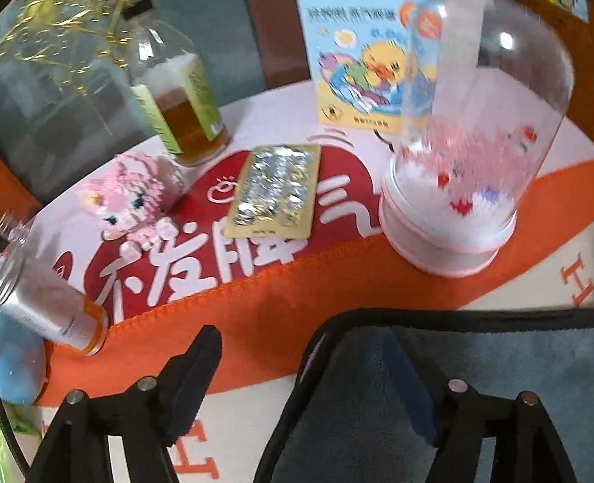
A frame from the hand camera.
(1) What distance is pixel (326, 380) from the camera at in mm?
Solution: 134 mm
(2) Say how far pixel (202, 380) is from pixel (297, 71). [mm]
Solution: 474 mm
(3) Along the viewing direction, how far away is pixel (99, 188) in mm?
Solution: 175 mm
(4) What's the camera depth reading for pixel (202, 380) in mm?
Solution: 87 mm
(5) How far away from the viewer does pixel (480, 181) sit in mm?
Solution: 129 mm
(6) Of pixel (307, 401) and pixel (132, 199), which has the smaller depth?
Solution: pixel (307, 401)
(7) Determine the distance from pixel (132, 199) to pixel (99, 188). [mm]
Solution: 33 mm
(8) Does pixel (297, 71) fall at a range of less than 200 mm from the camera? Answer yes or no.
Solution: no
